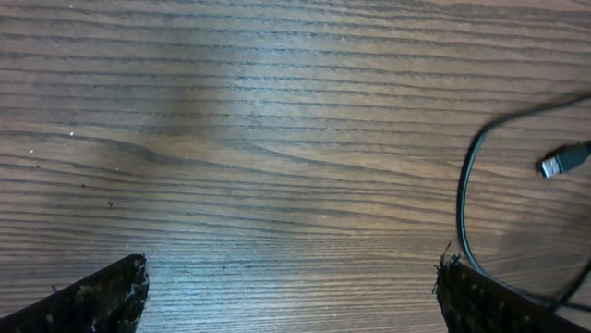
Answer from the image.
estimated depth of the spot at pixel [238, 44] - 16.0 centimetres.
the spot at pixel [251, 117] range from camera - 17.0 centimetres.
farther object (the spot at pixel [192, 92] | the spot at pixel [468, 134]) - The spot at pixel [468, 134].
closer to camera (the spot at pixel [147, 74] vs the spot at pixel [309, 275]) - The spot at pixel [147, 74].
